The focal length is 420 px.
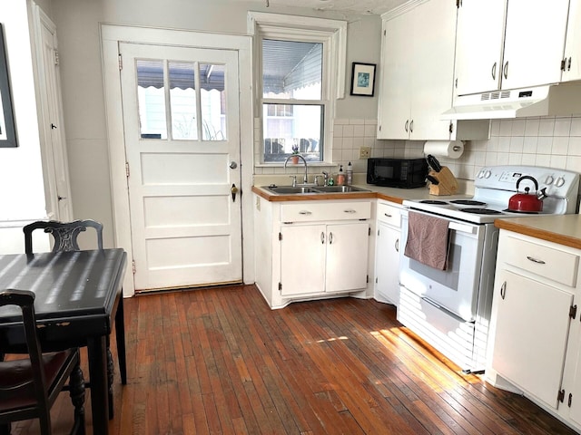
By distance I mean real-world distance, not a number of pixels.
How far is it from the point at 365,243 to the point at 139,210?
1880 millimetres

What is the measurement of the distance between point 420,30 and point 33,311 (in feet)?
10.4

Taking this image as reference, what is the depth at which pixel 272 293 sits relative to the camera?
10.8 feet

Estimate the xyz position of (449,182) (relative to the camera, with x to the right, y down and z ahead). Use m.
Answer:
(1.19, -0.26, 3.18)

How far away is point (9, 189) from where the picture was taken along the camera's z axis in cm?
251

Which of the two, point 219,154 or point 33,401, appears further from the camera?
point 219,154

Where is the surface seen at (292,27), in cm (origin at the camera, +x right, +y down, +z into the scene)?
(2, -162, 360)

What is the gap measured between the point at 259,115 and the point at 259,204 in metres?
0.78

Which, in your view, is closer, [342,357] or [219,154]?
[342,357]

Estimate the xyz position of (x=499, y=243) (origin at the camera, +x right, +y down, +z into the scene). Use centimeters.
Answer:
(109, 13, 220)

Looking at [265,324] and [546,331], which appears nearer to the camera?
[546,331]

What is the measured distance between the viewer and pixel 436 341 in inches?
105

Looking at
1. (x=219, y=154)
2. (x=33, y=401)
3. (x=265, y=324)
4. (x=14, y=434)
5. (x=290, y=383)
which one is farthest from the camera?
(x=219, y=154)

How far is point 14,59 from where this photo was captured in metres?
2.40

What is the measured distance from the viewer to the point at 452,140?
307 cm

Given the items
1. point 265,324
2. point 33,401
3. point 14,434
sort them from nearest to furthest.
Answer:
point 33,401, point 14,434, point 265,324

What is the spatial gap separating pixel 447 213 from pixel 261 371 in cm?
140

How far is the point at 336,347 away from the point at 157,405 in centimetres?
114

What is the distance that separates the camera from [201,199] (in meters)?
3.66

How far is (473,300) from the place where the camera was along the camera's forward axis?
2324 mm

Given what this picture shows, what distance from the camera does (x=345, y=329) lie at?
297 cm

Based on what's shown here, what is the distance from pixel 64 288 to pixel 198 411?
903 mm

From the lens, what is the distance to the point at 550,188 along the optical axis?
248 cm
